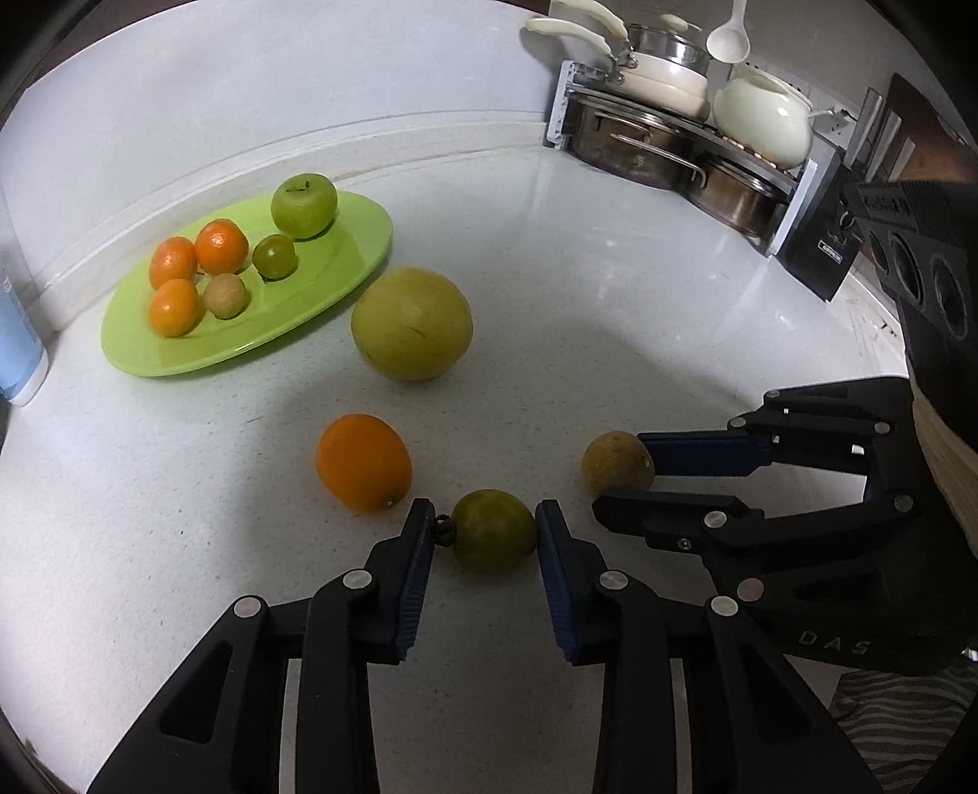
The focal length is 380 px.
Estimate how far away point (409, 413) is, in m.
0.159
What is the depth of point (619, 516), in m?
0.122
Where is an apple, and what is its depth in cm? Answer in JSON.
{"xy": [304, 202], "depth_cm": 20.1}
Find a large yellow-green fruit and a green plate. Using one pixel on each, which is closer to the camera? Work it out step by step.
Large yellow-green fruit: pixel (412, 320), depth ~ 13.7 cm
Green plate: pixel (337, 260), depth ~ 20.7 cm
Depths: 13.7 < 20.7
Closer: large yellow-green fruit
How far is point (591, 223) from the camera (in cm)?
31.3
